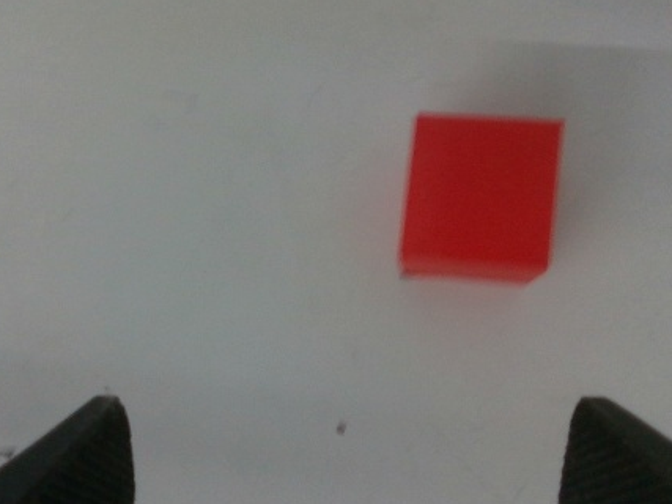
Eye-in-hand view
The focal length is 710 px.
Where along the depth axis is pixel (540, 33), counting from the camera? Reply in plain English.
Answer:
The camera is 29.7 centimeters from pixel (540, 33).
When you look at this picture and think about how far things are from the camera, which would you say is nearer, the red cube or pixel (210, 74)? Reply in plain English.
Answer:
The red cube, it seems.
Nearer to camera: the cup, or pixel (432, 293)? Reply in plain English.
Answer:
I don't see the cup anywhere in the frame.
